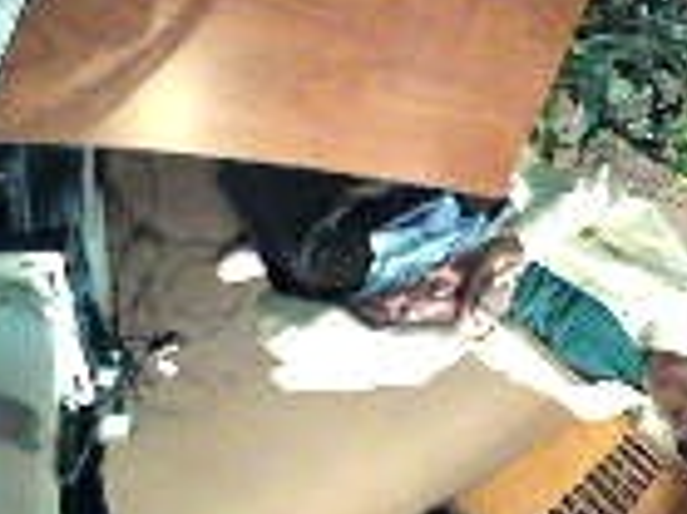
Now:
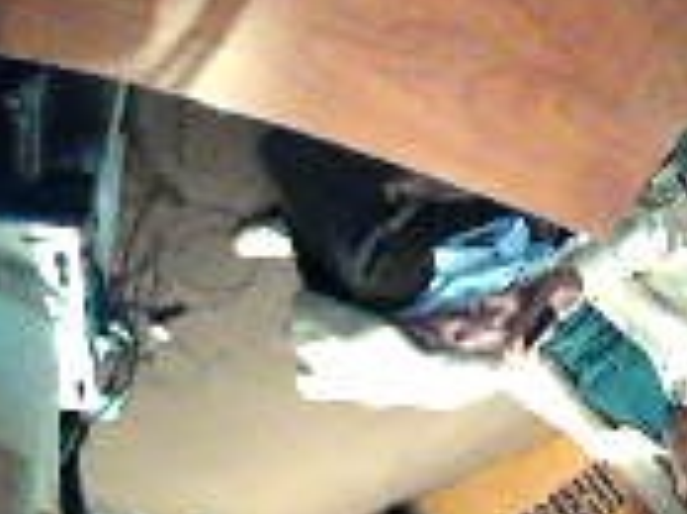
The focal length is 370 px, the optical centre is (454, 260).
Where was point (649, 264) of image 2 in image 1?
[594, 219]
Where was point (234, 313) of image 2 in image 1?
[231, 338]
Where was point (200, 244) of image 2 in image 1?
[185, 277]
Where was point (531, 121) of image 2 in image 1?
[365, 104]
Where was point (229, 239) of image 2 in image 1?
[212, 268]
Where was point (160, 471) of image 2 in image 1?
[193, 505]
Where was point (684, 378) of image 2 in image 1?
[650, 322]
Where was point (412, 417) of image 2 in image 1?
[429, 416]
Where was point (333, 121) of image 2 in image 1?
[200, 140]
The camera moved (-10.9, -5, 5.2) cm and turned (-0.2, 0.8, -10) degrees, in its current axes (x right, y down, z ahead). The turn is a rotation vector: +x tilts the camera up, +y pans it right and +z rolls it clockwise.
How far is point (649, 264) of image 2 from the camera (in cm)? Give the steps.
Match in image 1: (594, 219)
Lens distortion: too large to triangulate
Depth by eye ≈ 75.0 cm
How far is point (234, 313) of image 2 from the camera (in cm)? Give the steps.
Match in image 1: (231, 338)
Lens distortion: too large to triangulate
Depth by eye ≈ 110.3 cm
